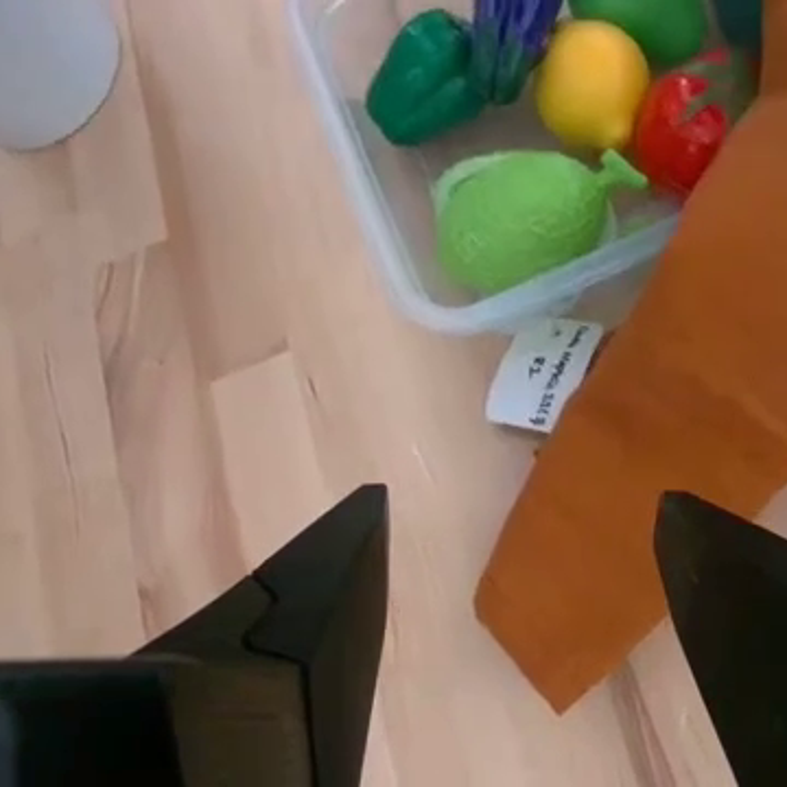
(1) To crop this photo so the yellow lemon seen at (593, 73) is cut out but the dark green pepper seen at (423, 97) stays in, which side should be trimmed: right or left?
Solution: Right.
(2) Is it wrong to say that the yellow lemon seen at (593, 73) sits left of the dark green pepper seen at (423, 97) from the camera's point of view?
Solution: Yes.
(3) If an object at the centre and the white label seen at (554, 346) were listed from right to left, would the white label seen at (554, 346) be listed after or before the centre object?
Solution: Before.
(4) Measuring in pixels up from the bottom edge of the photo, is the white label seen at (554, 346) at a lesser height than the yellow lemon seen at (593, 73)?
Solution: Yes.
